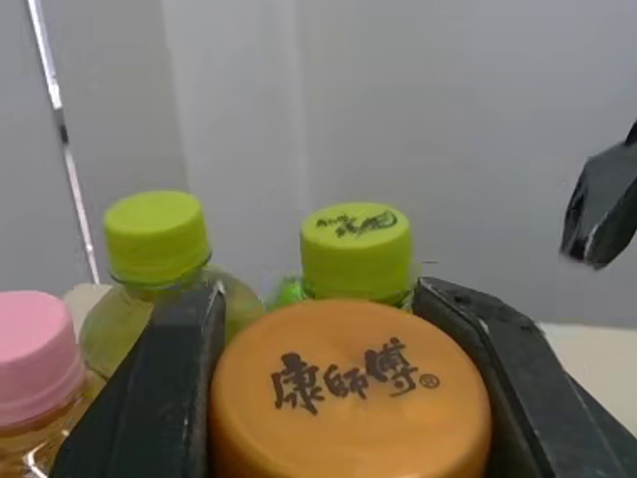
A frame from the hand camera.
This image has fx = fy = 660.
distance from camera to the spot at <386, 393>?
7.0 cm.

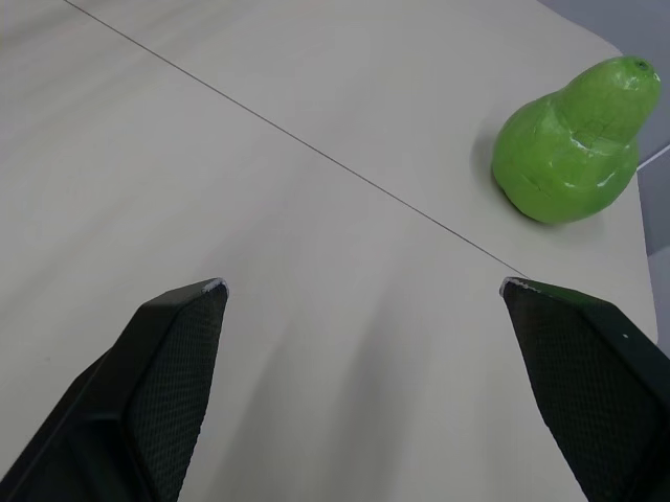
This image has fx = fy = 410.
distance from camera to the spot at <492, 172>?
27.1 cm.

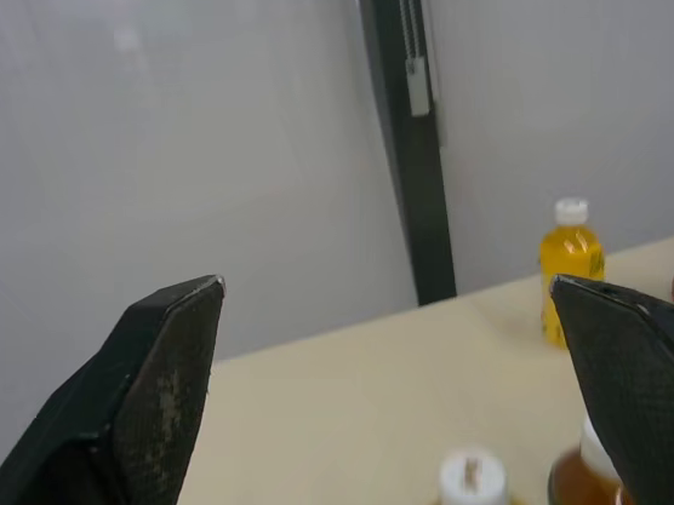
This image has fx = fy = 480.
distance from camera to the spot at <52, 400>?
6.1 cm.

